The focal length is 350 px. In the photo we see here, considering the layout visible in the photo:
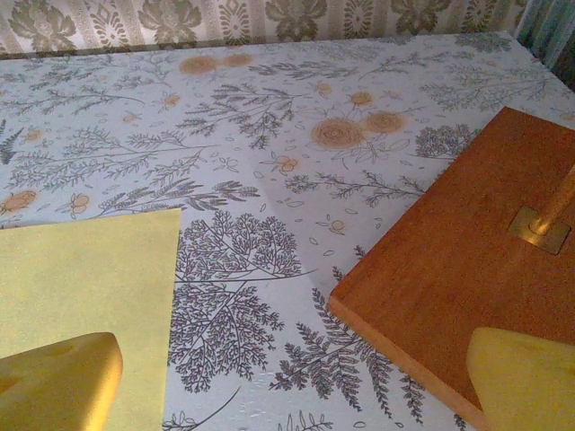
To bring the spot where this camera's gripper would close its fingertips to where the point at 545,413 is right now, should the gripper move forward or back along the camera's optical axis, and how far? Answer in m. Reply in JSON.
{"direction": "back", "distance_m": 0.026}

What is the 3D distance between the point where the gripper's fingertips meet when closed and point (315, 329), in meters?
0.09

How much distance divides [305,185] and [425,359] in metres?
0.13

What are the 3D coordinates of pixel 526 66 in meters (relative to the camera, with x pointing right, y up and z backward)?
(0.232, 0.146, -0.340)

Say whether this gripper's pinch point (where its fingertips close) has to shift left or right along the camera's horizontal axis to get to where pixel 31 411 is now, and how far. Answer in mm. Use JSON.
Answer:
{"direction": "left", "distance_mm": 48}

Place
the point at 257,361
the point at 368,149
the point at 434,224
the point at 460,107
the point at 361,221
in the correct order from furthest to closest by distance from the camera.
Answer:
the point at 460,107, the point at 368,149, the point at 361,221, the point at 434,224, the point at 257,361

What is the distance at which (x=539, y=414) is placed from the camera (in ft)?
0.23

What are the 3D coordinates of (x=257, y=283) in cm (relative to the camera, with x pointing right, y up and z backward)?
(-1.8, -3.8, -19.4)

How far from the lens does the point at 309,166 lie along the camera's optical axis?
0.26 metres

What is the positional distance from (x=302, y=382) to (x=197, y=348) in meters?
0.05

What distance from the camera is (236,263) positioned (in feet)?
0.66

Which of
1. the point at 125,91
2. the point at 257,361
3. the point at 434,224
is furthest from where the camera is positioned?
the point at 125,91

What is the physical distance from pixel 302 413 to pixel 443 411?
0.06 m

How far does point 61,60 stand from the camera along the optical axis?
1.260 ft

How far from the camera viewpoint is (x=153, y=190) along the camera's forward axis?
0.801ft

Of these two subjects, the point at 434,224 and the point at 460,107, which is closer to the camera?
the point at 434,224

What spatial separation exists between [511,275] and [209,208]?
176mm

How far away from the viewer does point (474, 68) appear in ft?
1.12

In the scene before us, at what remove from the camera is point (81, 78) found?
355 mm

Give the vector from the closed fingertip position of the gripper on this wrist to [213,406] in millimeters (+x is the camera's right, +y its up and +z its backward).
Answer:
(-35, -49, -61)

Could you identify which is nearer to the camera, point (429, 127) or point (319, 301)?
point (319, 301)

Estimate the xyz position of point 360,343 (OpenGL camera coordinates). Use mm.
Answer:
(34, -62, -170)

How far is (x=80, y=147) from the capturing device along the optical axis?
280mm

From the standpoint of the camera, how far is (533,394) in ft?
0.23

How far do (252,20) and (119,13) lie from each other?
0.484ft

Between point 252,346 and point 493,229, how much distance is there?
0.14m

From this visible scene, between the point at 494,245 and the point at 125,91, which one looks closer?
the point at 494,245
